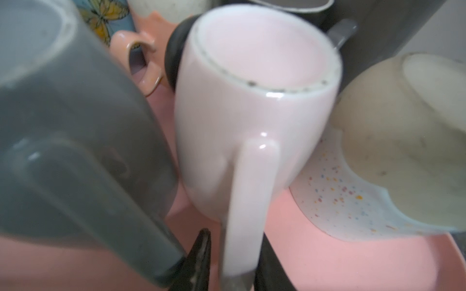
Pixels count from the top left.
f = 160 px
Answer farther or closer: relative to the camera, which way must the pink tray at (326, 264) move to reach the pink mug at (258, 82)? closer
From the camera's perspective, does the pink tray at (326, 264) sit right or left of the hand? right
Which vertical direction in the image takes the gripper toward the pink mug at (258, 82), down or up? up
